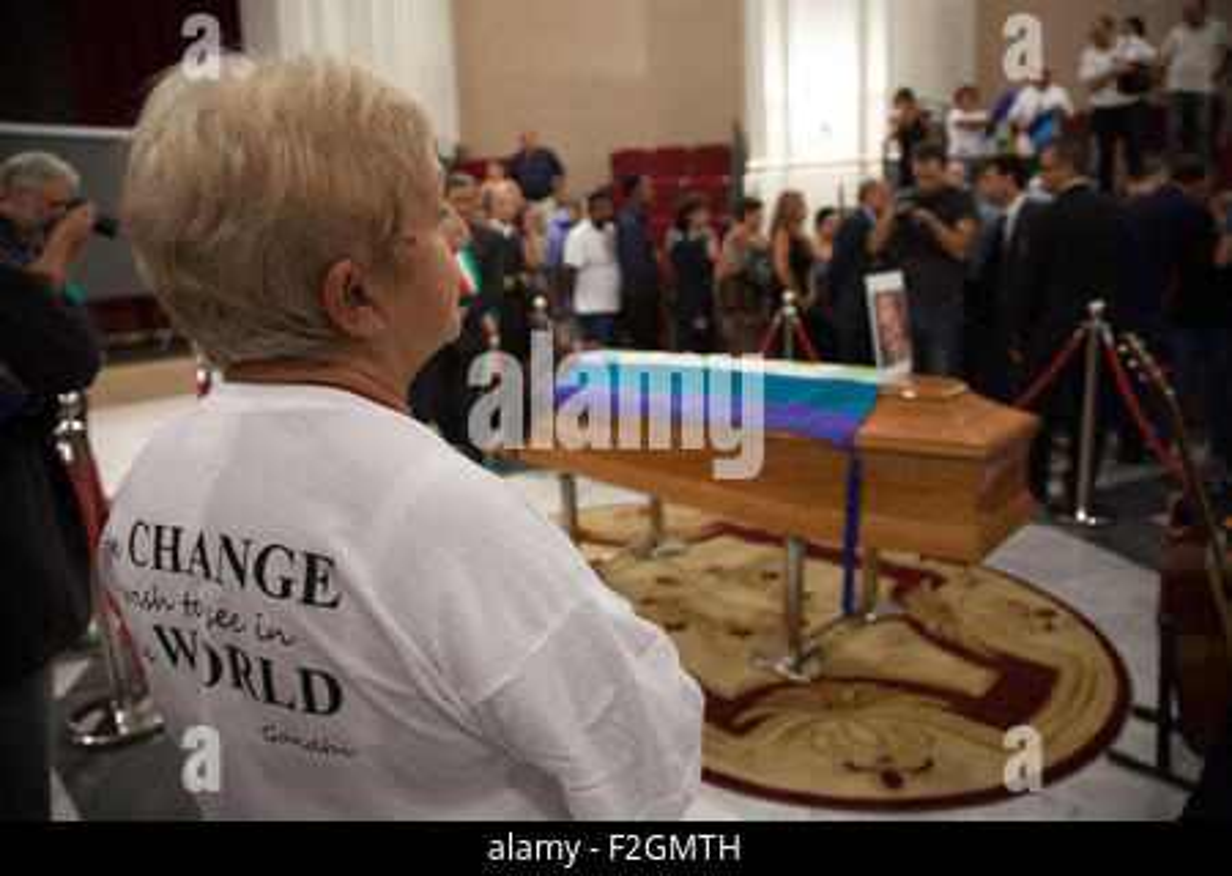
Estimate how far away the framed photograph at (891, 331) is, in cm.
255.6
